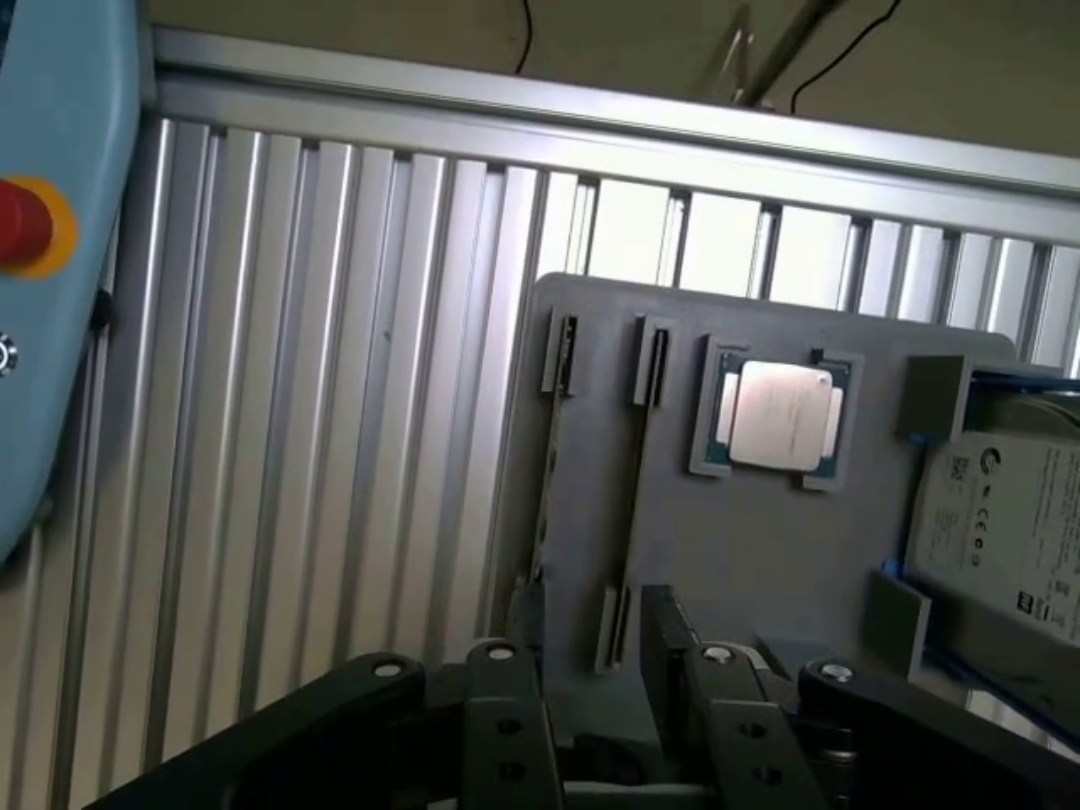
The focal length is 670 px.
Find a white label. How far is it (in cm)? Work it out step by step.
Pixel: (996, 535)
Opposite edges: (994, 608), (1007, 435)
Span in pixels = √((1007 - 994)² + (608 - 435)²) = 173 px
Physical span ≈ 6.0 cm
Distance from the camera = focal length × physical span / span in pixels = 670 × 6.0 / 173 = 23.2 cm
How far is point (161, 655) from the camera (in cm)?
29.5
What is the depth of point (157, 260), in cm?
28.4
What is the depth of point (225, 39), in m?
0.275
